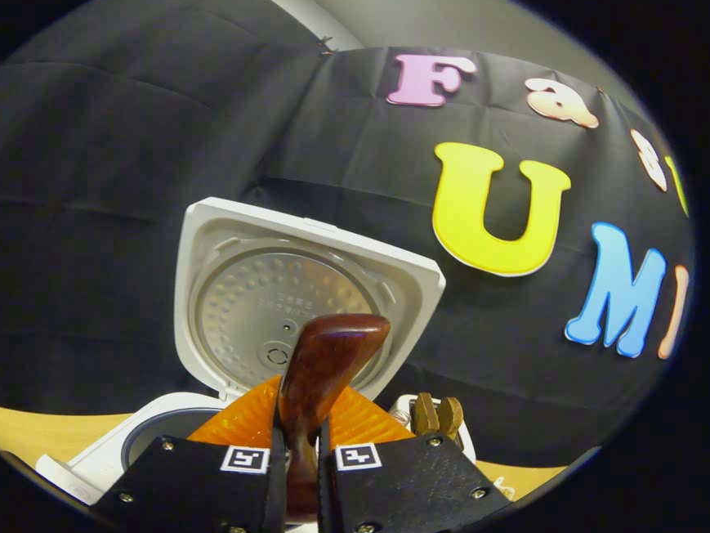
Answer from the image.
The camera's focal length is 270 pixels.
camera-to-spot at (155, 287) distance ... 0.629 m
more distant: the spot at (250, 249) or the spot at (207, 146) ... The spot at (207, 146)
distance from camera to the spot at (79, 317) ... 0.436 m
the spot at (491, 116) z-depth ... 0.544 m
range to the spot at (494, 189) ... 0.525 m
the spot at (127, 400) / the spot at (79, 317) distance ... 0.410 m
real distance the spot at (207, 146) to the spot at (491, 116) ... 0.838 m
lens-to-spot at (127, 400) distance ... 0.557 m
